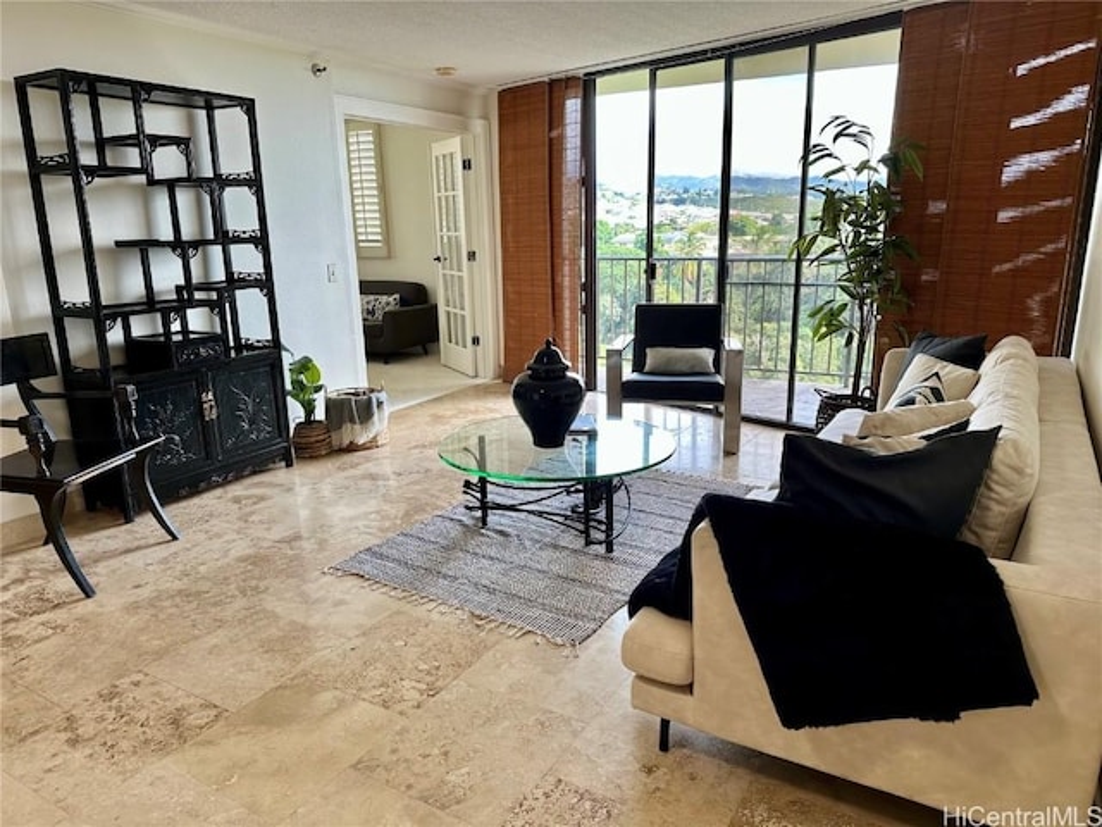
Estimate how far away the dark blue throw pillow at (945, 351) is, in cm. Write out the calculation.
Edges: (905, 354), (986, 349)
Actual size ≈ 32.5 cm
Size in the image = √((986 − 905)² + (354 − 349)²) = 81 px
Focal length ≈ 740 px
Distance = focal length × actual size ÷ size in the image = 740 × 32.5 ÷ 81 = 296.9 cm
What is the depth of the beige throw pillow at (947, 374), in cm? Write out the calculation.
Edges: (882, 408), (978, 373)
Actual size ≈ 36.6 cm
Size in the image = √((978 − 882)² + (408 − 373)²) = 102 px
Distance = focal length × actual size ÷ size in the image = 740 × 36.6 ÷ 102 = 265.5 cm
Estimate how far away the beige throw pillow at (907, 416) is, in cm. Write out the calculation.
Edges: (858, 428), (973, 411)
Actual size ≈ 33.3 cm
Size in the image = √((973 − 858)² + (428 − 411)²) = 116 px
Distance = focal length × actual size ÷ size in the image = 740 × 33.3 ÷ 116 = 212.4 cm
